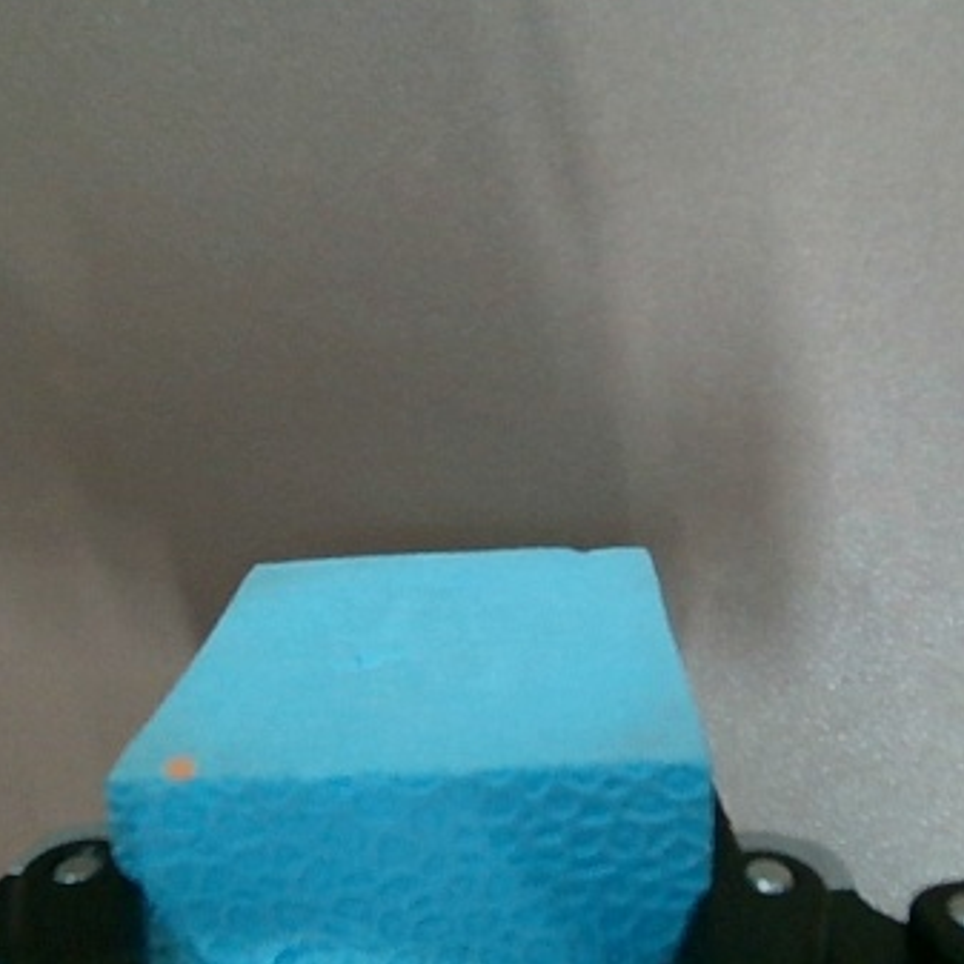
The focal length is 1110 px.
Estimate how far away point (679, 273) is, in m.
0.161
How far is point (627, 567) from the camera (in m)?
0.157
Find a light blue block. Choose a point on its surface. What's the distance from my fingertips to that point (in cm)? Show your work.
Where the fingertips would meet: at (454, 806), depth ≈ 16.4 cm
Light blue block: at (410, 810), depth ≈ 10.3 cm
Ahead = object depth - fingertip depth = 10.3 - 16.4 = -6.1 cm
Right of the fingertips ≈ 0.0 cm
Down from the fingertips ≈ -2.3 cm
Distance = √(ahead² + right² + down²) = √((-6.1)² + 0.0² + (-2.3)²) = 6.5 cm
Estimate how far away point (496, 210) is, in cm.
16.2
